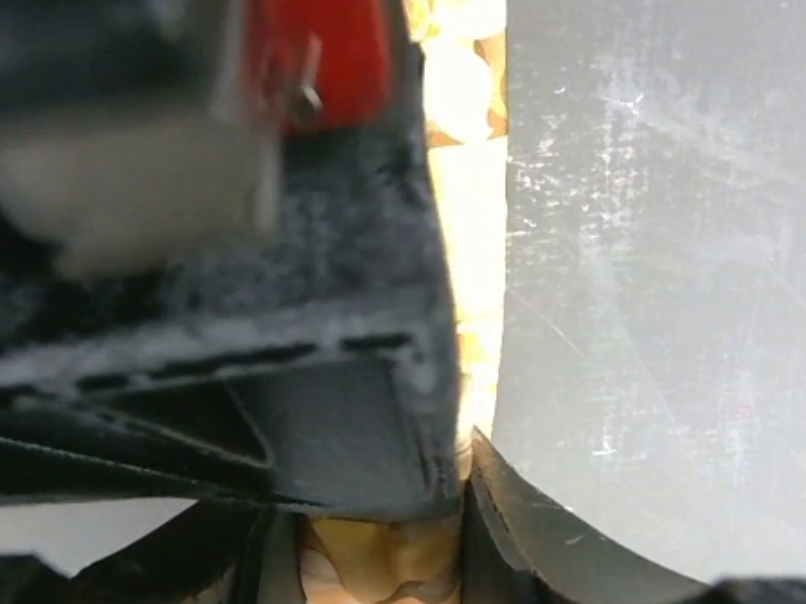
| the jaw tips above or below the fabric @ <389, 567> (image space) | Above. |
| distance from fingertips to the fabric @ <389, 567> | 34 mm. |
